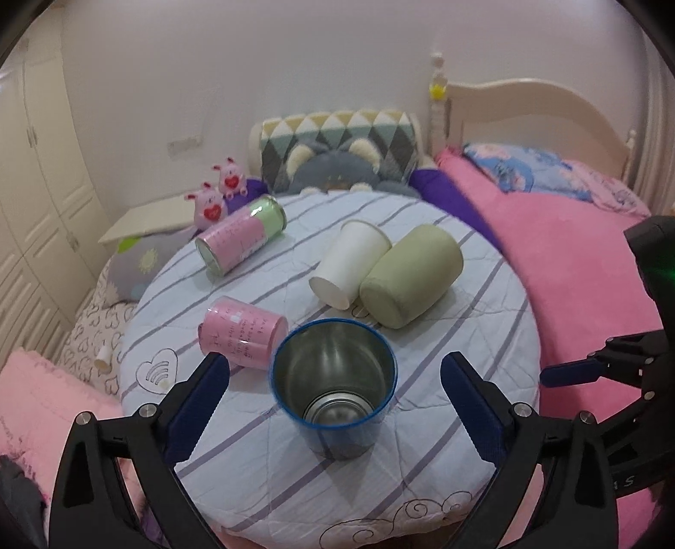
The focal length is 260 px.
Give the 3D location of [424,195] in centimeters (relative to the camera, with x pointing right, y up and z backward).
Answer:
(30.0, 27.3, -85.0)

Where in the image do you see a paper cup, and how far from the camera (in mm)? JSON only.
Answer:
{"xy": [349, 263], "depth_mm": 275}

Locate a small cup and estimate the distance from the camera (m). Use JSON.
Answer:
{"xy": [242, 332], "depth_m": 0.215}

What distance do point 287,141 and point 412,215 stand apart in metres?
0.795

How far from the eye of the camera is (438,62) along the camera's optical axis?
2.713 ft

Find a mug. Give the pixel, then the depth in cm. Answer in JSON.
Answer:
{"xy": [410, 282], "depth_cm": 23.9}

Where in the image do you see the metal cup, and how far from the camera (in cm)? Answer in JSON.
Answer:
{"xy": [334, 383], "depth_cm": 17.0}

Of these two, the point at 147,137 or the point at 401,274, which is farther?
the point at 147,137

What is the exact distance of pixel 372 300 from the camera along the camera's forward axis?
25.7 centimetres

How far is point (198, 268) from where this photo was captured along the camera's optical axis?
0.374m

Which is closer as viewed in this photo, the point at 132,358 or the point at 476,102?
the point at 132,358

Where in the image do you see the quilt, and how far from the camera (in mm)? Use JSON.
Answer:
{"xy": [467, 340], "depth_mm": 244}

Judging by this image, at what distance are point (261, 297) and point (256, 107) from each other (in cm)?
112.7

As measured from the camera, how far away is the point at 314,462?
0.568ft

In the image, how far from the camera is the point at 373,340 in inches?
5.76

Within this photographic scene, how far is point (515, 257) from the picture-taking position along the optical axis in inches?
22.79

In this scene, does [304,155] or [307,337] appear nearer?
[307,337]

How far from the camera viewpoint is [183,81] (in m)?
0.885

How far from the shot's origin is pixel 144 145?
1.099 meters

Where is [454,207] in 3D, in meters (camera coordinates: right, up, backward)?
(0.363, 0.208, -0.750)

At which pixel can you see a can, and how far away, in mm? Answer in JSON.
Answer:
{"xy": [240, 241], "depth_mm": 344}

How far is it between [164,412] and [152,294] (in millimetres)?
355

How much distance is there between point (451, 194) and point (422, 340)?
722mm
